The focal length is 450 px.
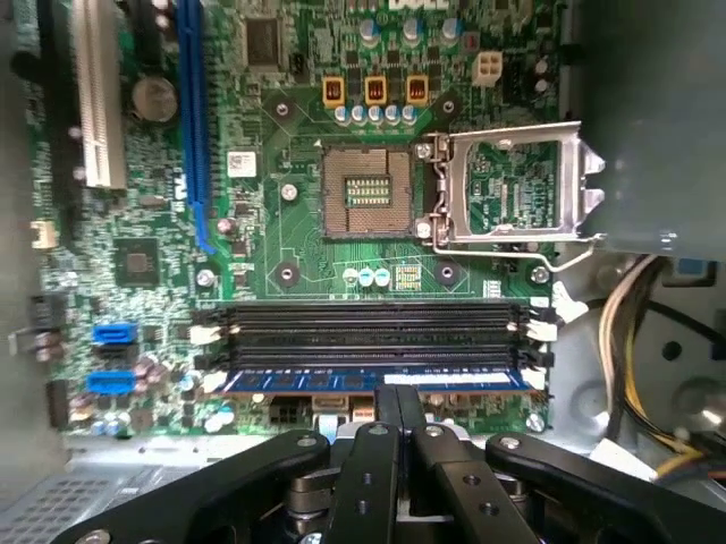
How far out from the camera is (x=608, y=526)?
0.09 metres

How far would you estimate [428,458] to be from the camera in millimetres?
104

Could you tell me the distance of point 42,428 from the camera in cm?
21.7

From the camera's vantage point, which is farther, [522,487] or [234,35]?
[234,35]

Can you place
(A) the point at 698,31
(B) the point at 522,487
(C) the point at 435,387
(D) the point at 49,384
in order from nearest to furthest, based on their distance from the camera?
(B) the point at 522,487 < (A) the point at 698,31 < (C) the point at 435,387 < (D) the point at 49,384

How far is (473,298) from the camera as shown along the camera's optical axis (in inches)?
8.28

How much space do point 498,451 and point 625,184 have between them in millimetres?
114

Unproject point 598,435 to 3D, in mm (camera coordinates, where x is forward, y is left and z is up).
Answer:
(229, -121, -82)

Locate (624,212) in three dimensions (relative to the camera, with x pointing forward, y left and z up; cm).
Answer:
(16.4, -9.6, 2.4)

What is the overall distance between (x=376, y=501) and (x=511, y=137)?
0.16 m

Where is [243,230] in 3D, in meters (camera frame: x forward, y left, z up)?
(0.211, 0.057, 0.022)

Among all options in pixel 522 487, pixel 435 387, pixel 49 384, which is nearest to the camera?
pixel 522 487

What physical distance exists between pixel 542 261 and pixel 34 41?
0.829ft

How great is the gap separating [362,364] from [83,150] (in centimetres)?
16.0

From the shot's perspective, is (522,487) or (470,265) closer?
(522,487)

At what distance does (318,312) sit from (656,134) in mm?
148

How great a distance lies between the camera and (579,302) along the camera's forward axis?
0.22 m

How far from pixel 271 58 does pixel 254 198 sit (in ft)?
0.21

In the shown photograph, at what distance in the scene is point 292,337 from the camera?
8.29 inches

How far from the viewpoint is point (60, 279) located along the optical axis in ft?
0.70

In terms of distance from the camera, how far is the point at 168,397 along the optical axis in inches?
8.70

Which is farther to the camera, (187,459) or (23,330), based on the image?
(187,459)

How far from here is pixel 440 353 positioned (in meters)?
0.21
